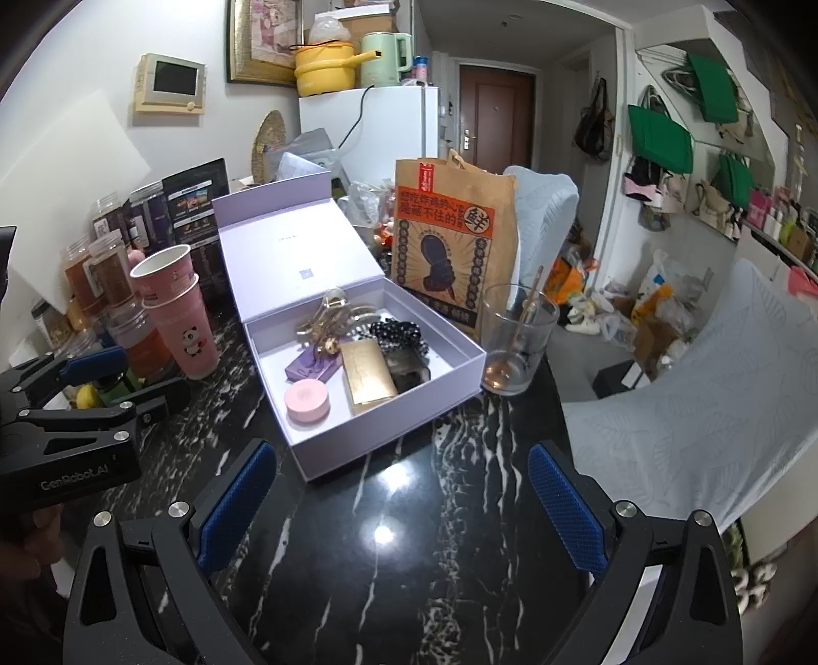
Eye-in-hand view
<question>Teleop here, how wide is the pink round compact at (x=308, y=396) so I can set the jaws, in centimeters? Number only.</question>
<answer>4.7</answer>
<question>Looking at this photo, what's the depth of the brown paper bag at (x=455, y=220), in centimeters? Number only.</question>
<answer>35.5</answer>
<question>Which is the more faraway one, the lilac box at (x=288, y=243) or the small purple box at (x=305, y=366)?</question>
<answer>lilac box</answer>
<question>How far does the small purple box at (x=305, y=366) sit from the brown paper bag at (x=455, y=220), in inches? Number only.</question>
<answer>10.1</answer>
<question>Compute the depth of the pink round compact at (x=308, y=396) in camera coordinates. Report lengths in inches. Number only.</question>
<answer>12.9</answer>
